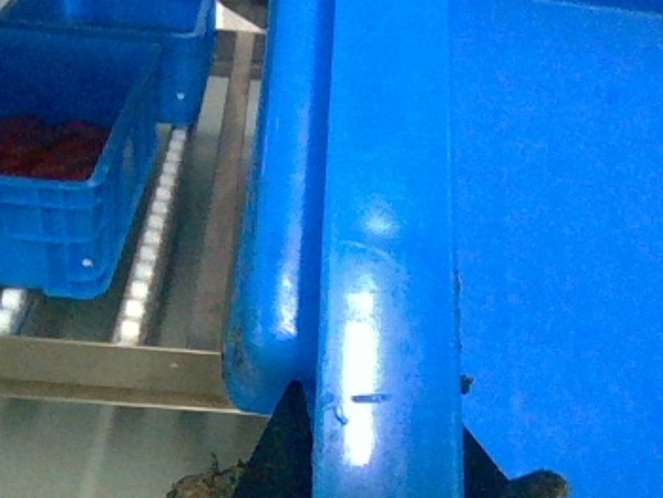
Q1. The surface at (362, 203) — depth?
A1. 83 mm from the camera.

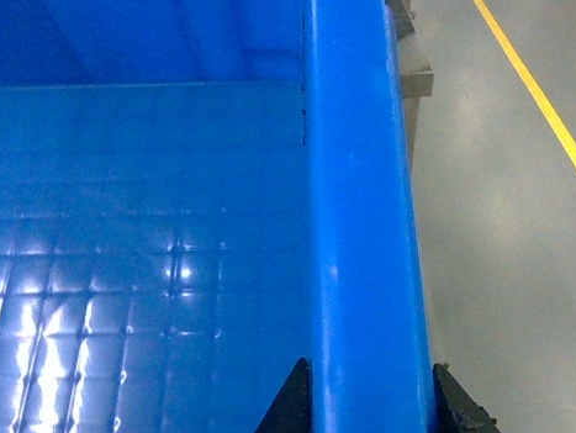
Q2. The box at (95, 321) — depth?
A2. 236 mm from the camera.

